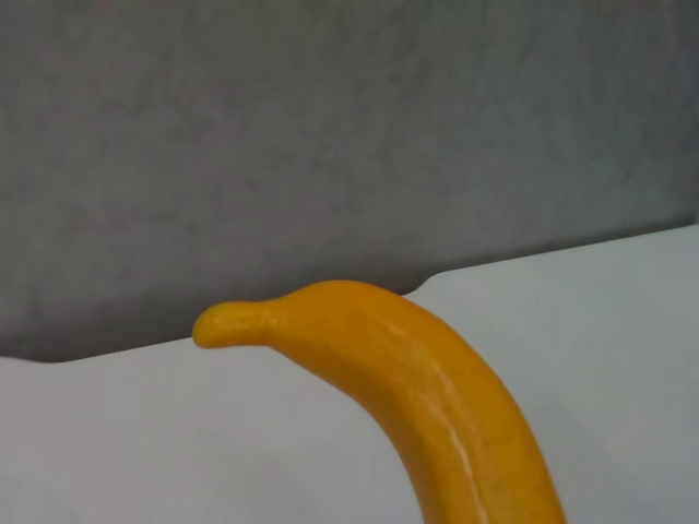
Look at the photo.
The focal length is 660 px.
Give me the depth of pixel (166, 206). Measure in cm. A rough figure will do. 52cm
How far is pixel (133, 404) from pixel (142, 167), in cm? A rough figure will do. 17cm
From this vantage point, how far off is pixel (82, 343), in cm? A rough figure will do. 55cm
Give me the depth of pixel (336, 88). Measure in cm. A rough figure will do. 52cm
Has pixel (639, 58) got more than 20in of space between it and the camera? Yes
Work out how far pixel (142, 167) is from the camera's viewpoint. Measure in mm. 496mm
